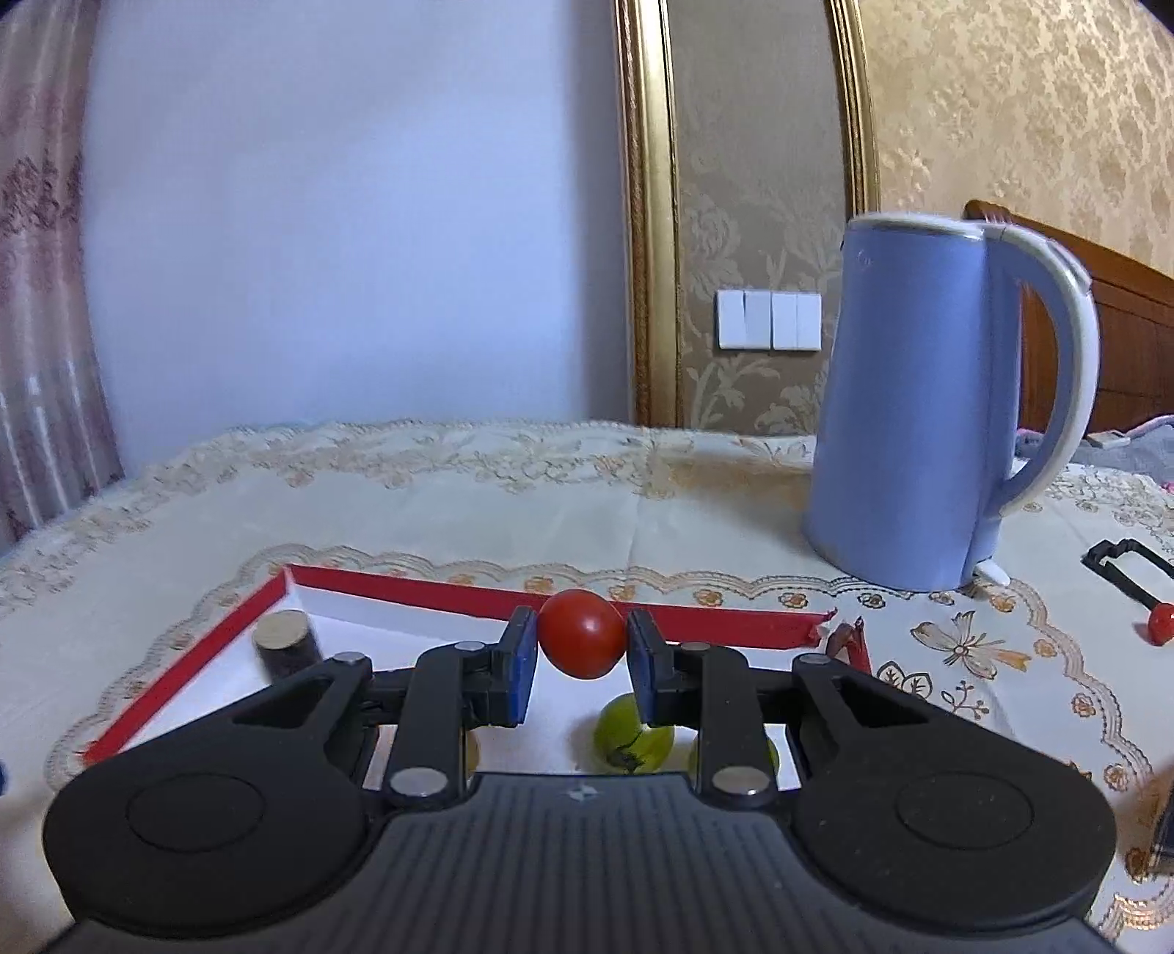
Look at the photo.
How far is the red tomato from me, looking through this camera, in cm? Just the number. 13.5
Would you mind estimating how wide the red tomato is, in cm? Just the number. 2.4
